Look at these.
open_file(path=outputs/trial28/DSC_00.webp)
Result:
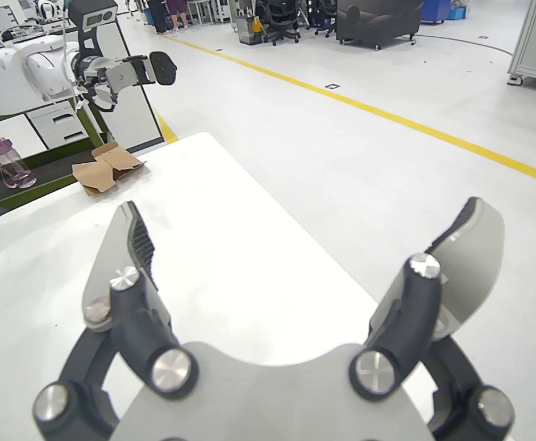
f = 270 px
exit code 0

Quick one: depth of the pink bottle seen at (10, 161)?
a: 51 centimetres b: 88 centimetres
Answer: b
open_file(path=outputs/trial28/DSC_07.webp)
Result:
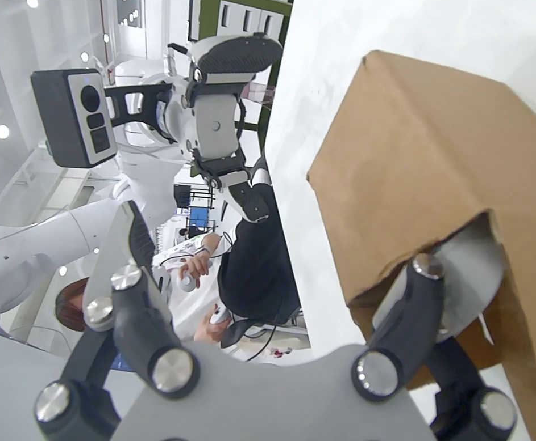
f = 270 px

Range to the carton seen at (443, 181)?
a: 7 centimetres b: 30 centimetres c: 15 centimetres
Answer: a
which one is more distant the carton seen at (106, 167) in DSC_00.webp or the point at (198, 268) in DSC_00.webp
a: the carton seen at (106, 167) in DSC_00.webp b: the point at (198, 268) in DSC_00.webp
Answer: a
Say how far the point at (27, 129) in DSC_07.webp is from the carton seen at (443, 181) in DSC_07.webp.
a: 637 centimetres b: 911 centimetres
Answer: a
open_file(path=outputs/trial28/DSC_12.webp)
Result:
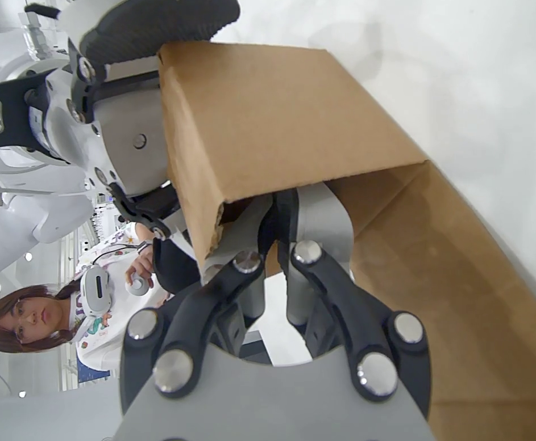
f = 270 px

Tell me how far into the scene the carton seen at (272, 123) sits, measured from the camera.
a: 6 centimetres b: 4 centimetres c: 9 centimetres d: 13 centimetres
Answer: c
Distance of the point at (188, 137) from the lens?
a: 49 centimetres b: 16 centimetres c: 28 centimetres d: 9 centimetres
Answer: d
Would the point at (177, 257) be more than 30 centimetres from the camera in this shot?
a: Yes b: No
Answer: a
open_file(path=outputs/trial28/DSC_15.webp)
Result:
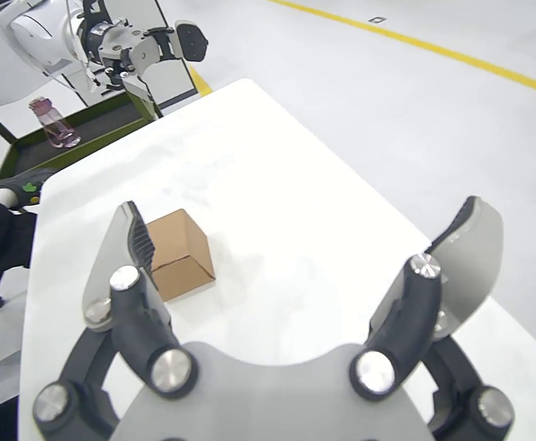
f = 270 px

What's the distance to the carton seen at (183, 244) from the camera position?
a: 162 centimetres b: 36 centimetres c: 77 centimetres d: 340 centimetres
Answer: b
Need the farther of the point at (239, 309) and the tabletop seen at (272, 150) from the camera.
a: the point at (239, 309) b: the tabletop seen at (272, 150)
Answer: b
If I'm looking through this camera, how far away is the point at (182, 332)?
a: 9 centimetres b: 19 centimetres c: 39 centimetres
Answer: c
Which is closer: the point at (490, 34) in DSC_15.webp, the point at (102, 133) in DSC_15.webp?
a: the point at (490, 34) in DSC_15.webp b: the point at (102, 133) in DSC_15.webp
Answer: b
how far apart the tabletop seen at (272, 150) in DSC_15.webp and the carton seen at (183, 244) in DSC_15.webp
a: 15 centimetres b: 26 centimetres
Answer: b
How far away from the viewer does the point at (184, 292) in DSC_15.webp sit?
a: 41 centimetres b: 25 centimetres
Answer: a
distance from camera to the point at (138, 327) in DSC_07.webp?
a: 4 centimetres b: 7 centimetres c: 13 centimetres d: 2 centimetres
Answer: b
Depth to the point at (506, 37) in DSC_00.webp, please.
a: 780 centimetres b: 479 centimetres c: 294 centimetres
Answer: c
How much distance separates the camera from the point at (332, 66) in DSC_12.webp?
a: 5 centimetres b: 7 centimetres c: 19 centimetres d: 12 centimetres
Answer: d
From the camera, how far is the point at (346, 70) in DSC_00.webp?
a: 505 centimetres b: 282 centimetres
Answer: b
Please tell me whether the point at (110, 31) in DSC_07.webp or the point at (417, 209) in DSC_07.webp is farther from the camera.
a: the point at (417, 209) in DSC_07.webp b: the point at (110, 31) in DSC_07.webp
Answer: b
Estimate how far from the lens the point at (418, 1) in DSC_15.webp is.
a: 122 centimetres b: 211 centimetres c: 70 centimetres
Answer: b
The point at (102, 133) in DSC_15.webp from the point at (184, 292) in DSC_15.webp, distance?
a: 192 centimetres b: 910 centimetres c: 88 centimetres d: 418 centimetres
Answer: c
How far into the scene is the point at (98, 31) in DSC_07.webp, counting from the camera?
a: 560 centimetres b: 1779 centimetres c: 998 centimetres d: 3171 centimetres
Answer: a
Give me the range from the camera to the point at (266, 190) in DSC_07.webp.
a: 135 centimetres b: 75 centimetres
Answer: b
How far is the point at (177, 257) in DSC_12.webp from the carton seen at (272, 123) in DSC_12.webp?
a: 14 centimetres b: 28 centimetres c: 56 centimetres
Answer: c
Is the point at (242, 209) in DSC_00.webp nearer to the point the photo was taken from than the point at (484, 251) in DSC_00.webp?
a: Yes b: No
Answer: b
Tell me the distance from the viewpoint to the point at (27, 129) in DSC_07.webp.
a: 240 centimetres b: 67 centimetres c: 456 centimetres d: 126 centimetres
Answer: c
